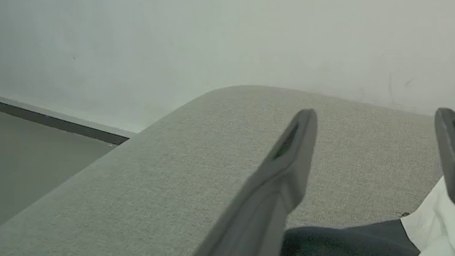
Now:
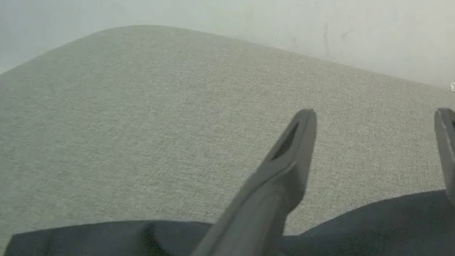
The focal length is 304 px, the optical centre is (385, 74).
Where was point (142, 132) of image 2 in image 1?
hidden
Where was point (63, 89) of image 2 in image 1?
[193, 147]
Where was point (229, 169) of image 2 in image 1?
[333, 218]
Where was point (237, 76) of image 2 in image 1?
[325, 131]
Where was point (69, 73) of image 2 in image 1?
[195, 133]
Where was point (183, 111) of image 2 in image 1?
hidden
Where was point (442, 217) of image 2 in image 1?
out of view
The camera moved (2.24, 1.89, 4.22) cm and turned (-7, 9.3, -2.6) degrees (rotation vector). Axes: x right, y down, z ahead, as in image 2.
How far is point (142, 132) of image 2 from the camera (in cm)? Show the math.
Same point in image 1: hidden, so can't triangulate
Depth by eye ≈ 23.4 cm
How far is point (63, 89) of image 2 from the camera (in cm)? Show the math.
Same point in image 1: (193, 147)
Lens distortion: too large to triangulate
Depth by eye ≈ 26.2 cm
